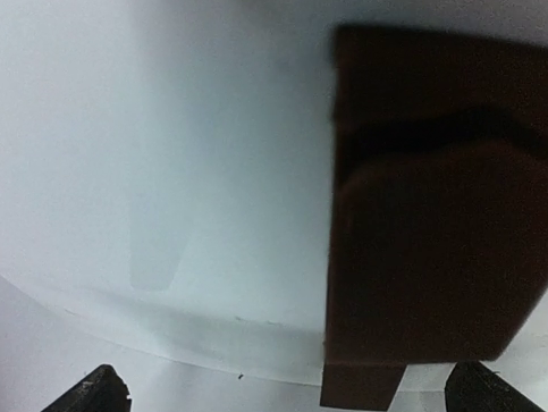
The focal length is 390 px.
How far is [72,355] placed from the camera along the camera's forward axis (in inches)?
5.71

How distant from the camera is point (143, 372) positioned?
140mm

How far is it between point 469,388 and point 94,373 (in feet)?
0.32

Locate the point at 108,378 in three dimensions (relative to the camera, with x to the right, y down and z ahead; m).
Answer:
(-0.044, 0.046, 0.090)

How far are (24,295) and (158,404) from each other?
0.09 meters

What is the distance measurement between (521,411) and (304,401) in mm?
83

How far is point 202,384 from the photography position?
0.447ft

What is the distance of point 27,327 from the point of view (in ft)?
0.50

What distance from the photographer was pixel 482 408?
0.254 feet

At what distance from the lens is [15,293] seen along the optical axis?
164 mm

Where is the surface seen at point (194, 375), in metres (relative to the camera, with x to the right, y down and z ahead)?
(-0.031, 0.065, 0.139)

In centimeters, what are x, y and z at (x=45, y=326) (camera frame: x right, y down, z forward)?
(-10.6, 5.6, 15.4)

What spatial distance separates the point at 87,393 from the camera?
7.9 cm

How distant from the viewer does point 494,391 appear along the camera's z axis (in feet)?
0.24

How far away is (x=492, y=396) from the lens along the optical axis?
73 millimetres
